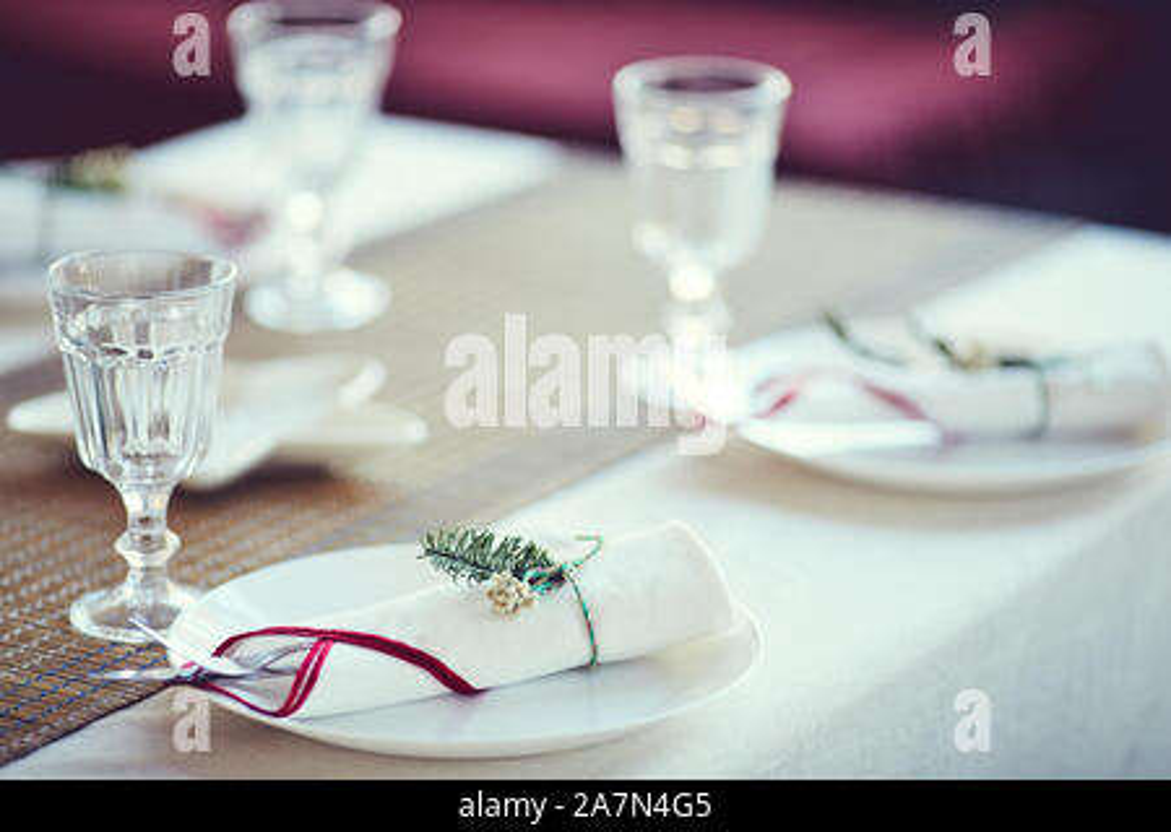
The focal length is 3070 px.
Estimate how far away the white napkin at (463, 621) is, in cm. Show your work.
Edges: (210, 693), (716, 568)
Real span ≈ 17.9 cm
Span in the image = √((716 − 210)² + (693 − 568)²) = 521 px
Distance = focal length × real span ÷ span in the image = 3070 × 17.9 ÷ 521 = 105.5 cm
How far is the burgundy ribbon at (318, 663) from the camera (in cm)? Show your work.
Edges: (202, 689), (484, 689)
Real span ≈ 9.5 cm
Span in the image = 484 − 202 = 282 px
Distance = focal length × real span ÷ span in the image = 3070 × 9.5 ÷ 282 = 103.4 cm
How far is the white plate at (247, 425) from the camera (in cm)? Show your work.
Edges: (7, 427), (384, 364)
Real span ≈ 16.0 cm
Span in the image = √((384 − 7)² + (427 − 364)²) = 382 px
Distance = focal length × real span ÷ span in the image = 3070 × 16.0 ÷ 382 = 128.6 cm
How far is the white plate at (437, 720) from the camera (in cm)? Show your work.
Edges: (204, 599), (711, 699)
Real span ≈ 17.6 cm
Span in the image = √((711 − 204)² + (699 − 599)²) = 517 px
Distance = focal length × real span ÷ span in the image = 3070 × 17.6 ÷ 517 = 104.5 cm
